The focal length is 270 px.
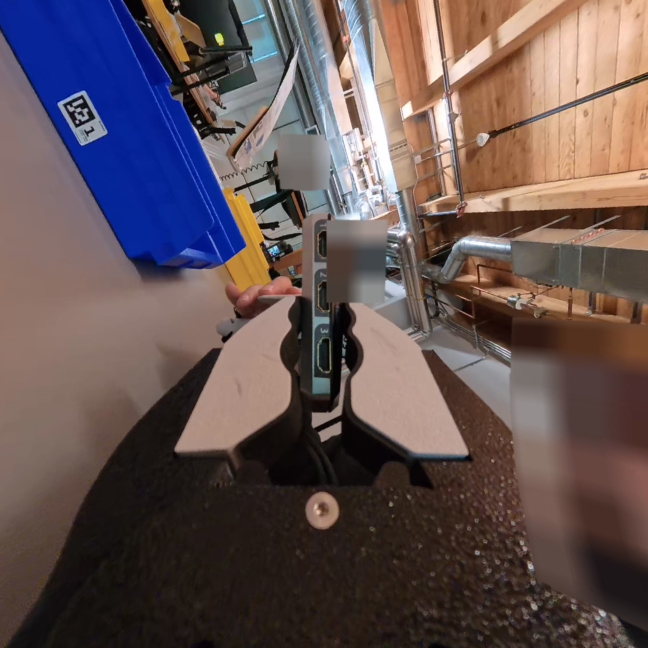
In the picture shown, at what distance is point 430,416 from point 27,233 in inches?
10.81

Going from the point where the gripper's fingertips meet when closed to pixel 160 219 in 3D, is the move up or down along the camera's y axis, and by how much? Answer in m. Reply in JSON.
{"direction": "up", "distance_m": 0.099}

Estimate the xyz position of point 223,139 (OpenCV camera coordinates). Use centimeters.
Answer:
(-182.6, -334.3, 492.8)

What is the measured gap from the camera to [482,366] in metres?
3.541

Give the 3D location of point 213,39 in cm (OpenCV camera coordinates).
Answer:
(-181.3, -467.9, 447.4)

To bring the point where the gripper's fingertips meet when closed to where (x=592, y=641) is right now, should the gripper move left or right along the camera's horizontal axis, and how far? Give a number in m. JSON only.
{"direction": "right", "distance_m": 0.038}

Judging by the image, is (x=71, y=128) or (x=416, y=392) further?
(x=71, y=128)

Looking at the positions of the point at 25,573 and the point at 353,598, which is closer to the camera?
the point at 353,598

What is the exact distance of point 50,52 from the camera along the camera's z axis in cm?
25.3

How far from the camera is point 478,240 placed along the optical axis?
106.42 inches

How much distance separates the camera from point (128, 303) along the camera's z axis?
0.264m

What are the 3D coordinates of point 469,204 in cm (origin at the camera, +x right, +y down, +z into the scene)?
(166.3, -136.6, 311.2)

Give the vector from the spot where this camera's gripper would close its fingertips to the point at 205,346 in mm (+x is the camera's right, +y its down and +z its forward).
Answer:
(-172, 44, 252)

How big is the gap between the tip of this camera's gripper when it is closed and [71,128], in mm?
331

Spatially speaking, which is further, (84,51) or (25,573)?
(84,51)

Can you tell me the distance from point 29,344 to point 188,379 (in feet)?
0.500

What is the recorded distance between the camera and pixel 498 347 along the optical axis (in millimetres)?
3304

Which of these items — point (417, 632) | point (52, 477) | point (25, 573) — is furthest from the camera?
point (52, 477)

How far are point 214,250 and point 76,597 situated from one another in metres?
0.493

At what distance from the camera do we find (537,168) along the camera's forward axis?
2604 millimetres

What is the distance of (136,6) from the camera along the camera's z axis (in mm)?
2332

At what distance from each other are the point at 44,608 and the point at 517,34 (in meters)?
3.218

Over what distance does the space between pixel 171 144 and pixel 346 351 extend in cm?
29.9

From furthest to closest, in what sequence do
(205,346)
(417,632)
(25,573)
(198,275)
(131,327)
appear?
(198,275)
(205,346)
(131,327)
(25,573)
(417,632)

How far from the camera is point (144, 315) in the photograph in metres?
0.283

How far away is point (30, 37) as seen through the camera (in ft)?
0.822

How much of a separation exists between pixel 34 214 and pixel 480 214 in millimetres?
4224
